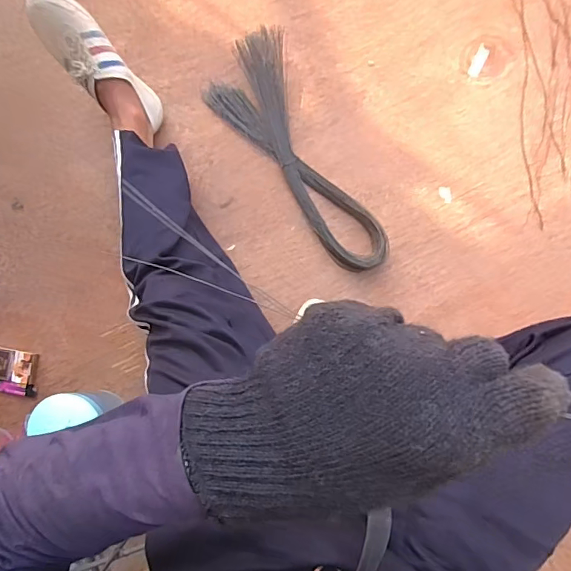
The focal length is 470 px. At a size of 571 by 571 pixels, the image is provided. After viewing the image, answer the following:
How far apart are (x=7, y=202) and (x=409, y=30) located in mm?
797

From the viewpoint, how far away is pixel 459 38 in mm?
912

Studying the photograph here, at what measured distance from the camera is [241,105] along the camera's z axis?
2.886 feet

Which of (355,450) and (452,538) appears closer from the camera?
(355,450)

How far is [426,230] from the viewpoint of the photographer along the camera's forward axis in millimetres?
865

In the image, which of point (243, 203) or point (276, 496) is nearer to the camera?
point (276, 496)

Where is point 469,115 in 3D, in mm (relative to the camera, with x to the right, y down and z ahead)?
(309, -280, 893)

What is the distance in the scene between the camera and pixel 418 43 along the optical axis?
2.989 ft

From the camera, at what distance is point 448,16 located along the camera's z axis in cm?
91.7

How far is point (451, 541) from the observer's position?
444mm

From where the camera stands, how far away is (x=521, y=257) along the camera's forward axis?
864mm

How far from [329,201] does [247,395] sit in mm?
694

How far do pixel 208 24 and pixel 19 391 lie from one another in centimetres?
77.1

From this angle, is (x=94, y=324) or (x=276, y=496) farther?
(x=94, y=324)

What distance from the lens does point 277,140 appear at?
34.01 inches

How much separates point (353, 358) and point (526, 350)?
44.0 cm

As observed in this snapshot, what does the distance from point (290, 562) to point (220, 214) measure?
0.610 metres

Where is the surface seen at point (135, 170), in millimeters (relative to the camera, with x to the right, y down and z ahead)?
(-242, -176, 756)

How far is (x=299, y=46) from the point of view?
0.905 metres

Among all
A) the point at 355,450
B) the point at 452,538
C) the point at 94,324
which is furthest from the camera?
the point at 94,324

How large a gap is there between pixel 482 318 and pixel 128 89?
2.316 ft

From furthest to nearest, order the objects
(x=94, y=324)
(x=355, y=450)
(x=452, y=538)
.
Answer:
1. (x=94, y=324)
2. (x=452, y=538)
3. (x=355, y=450)

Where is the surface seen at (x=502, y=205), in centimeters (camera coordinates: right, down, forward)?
(36.5, -12.6, 87.1)
